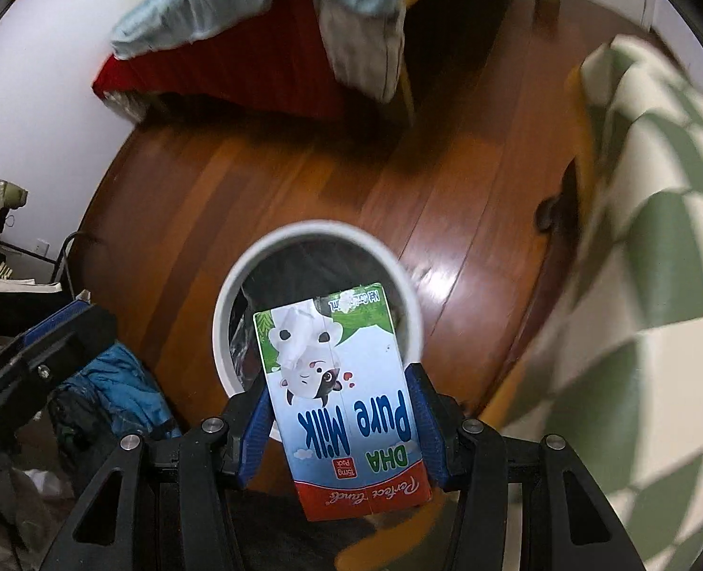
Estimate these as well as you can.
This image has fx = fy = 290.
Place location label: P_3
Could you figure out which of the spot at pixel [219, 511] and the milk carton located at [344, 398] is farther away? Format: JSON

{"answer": "milk carton located at [344, 398]"}

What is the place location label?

P_3

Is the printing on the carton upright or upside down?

Upside down

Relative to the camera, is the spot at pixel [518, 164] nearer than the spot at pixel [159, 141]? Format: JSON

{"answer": true}

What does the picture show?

A gripper with black and blue fingers holds a milk carton over a round bin with a white rim on a wooden floor, beside a green and cream checkered cloth.

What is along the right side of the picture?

A green and cream checkered cloth

